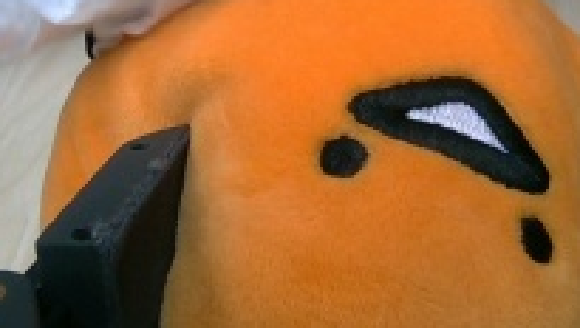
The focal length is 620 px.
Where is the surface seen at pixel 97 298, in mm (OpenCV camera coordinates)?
(-20, 14, 68)

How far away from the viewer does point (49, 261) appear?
0.217 feet

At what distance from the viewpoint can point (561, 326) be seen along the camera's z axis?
7.5 cm

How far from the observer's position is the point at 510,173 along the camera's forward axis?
0.266 feet

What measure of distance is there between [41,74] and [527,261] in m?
0.240

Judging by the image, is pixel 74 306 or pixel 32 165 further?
pixel 32 165

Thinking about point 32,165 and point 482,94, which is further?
point 32,165

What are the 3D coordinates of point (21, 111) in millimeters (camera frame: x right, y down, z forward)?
(-109, -22, 258)

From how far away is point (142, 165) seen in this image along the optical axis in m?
0.081

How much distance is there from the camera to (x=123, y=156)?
8.4 cm

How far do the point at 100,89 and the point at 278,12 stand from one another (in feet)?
0.108

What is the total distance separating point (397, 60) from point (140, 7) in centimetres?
4.1

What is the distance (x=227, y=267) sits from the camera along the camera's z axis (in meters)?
0.077

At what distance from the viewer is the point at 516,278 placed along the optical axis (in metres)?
0.076

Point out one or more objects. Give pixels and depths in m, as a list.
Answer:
- plush [372, 309]: 0.074 m

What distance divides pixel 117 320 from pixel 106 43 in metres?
0.051

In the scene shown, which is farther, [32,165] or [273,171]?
[32,165]

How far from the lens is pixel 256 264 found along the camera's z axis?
0.077 meters
